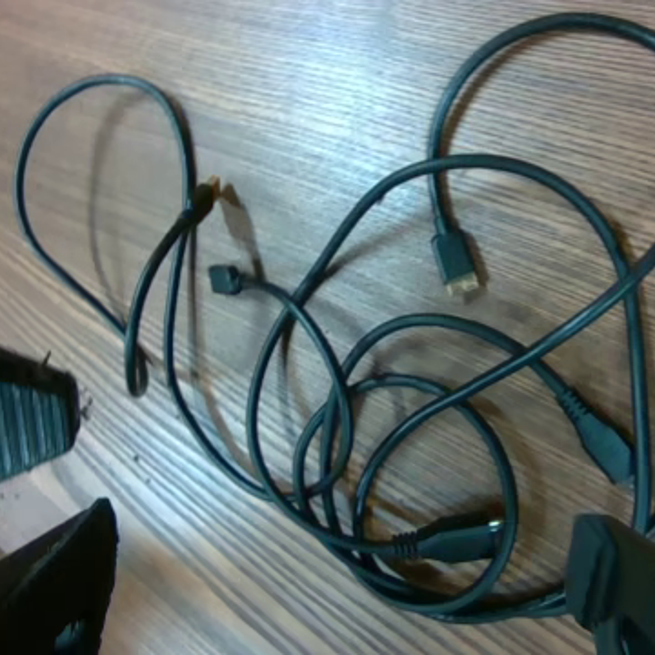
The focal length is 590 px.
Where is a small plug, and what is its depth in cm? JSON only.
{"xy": [459, 537], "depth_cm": 23.4}
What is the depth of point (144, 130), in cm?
34.6
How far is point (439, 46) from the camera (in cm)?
25.9
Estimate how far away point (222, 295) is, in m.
0.318
